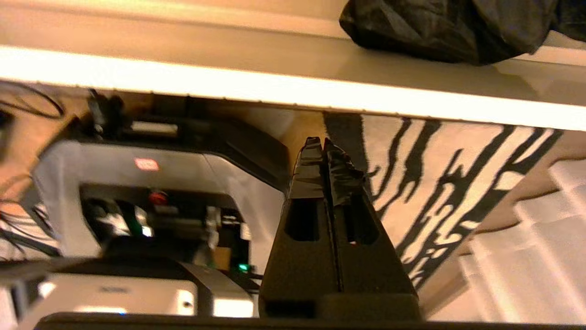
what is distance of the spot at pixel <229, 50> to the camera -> Looks like 7.5 in.
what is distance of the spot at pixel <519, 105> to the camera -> Looks like 7.5 in.
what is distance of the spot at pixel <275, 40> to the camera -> Looks like 8.4 in.
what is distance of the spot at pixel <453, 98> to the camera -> Looks like 7.4 in.
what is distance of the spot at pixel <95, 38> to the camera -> Looks like 7.1 in.
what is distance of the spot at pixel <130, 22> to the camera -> Looks like 8.1 in.
